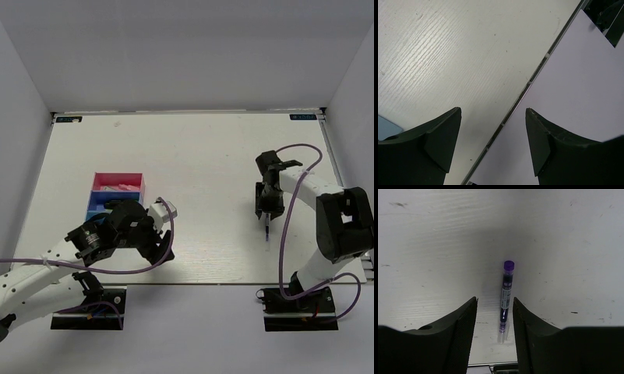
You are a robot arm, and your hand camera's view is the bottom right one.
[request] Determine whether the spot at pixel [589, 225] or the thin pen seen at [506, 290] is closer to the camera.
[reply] The spot at pixel [589, 225]
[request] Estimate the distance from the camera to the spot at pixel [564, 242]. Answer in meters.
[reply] 0.128 m
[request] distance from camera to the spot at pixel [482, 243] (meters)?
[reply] 0.126 m
